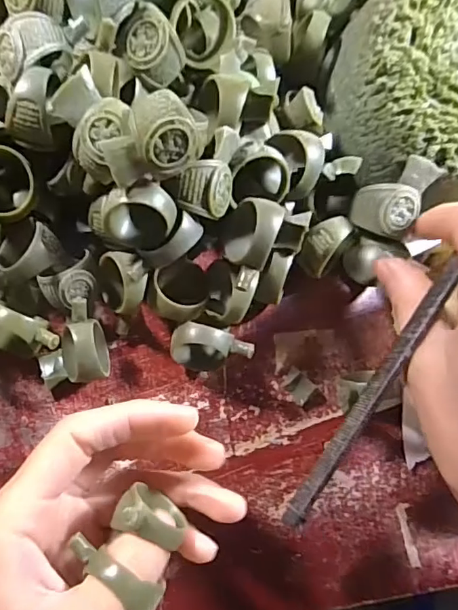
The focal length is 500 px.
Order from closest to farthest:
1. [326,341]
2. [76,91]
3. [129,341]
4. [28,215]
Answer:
[76,91], [28,215], [129,341], [326,341]

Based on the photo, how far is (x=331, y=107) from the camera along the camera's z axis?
0.825 feet

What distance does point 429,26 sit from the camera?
0.762 ft

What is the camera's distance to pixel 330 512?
0.731 ft

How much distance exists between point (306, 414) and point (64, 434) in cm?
11.7

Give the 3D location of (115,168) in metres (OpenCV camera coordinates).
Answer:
(-0.038, -0.043, 0.167)

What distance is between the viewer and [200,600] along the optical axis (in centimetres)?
19.4

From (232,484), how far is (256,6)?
0.198 metres

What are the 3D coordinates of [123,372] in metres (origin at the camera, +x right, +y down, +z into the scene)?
(-0.047, 0.030, 0.211)

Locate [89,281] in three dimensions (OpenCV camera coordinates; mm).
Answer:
(-57, -8, 196)

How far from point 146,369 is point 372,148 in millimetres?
133

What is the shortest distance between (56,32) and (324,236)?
12.7 cm

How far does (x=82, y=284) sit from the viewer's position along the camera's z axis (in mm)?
194

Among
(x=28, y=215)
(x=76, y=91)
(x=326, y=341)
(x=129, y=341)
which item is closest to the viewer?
(x=76, y=91)

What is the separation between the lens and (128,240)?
191mm

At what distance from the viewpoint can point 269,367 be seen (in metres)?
0.230

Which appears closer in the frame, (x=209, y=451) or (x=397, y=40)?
(x=209, y=451)

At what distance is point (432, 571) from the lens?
229 millimetres

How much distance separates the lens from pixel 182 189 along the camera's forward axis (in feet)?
0.616

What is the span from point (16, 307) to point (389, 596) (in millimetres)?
209

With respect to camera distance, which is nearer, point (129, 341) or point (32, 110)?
point (32, 110)

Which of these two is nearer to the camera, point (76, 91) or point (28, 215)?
point (76, 91)

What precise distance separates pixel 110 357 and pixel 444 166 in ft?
0.505
